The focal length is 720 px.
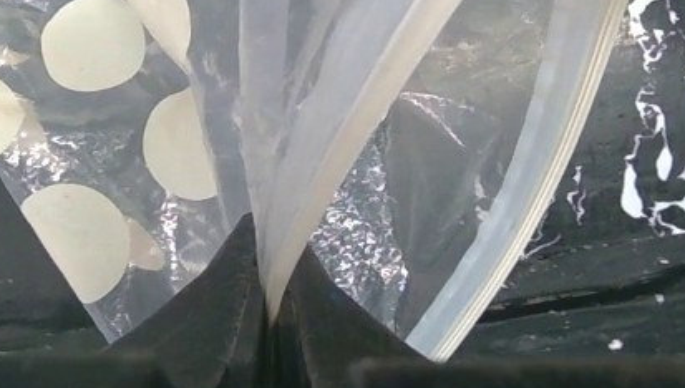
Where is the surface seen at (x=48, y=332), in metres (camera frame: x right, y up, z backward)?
(-0.143, -0.068, -0.343)

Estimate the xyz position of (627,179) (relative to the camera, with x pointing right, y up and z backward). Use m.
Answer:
(0.123, 0.007, -0.324)

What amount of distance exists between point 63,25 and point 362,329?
23.5 centimetres

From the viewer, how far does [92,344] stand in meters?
0.34

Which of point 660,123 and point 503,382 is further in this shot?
point 660,123

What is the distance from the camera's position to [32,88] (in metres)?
0.28

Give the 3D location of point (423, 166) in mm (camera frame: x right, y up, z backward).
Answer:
(35, 12, -318)

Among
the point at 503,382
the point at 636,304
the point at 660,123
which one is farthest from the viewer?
the point at 636,304

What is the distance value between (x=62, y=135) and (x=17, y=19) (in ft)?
0.17

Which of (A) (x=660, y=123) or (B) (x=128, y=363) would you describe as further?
(A) (x=660, y=123)

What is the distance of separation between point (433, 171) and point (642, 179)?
91 mm

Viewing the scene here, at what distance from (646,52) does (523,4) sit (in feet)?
0.18

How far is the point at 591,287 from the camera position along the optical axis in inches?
13.64

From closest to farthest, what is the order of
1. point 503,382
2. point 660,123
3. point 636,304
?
point 503,382
point 660,123
point 636,304

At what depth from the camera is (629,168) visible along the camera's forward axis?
0.32 meters

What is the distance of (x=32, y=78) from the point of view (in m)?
0.28

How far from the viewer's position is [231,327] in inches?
3.48

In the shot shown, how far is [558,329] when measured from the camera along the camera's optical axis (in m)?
0.35

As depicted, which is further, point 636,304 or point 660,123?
point 636,304

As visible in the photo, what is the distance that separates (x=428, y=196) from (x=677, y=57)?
117 mm

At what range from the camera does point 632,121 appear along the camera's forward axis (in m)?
0.31

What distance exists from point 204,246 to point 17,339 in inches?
4.44

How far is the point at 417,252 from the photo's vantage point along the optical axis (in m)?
0.33
